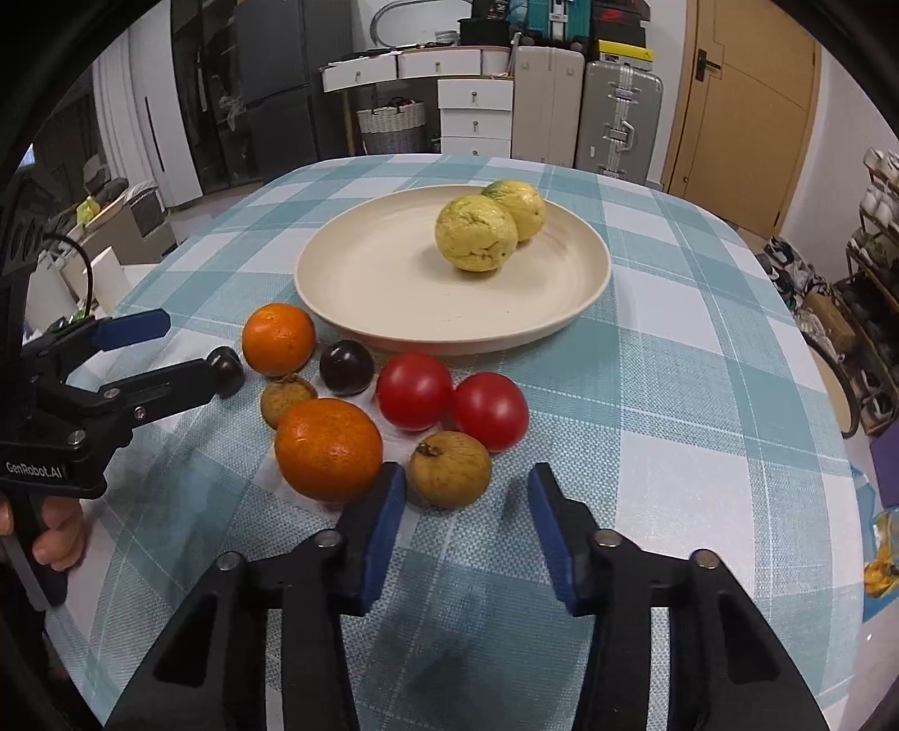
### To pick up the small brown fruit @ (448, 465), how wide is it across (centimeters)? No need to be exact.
Around 3cm across.

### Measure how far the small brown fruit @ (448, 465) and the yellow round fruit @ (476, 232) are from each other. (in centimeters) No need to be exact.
About 13cm apart.

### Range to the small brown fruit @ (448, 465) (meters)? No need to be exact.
Estimated at 0.11m.

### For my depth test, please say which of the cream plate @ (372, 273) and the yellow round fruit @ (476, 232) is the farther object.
The cream plate is further away.

